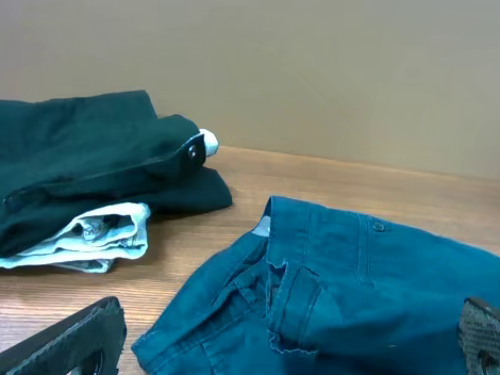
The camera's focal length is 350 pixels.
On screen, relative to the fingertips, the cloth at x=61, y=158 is higher.
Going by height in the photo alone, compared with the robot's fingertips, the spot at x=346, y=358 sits lower.
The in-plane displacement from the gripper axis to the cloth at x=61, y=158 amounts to 22.0 cm to the left and 4.1 cm down.
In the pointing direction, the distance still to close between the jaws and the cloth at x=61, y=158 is 23.3 cm.
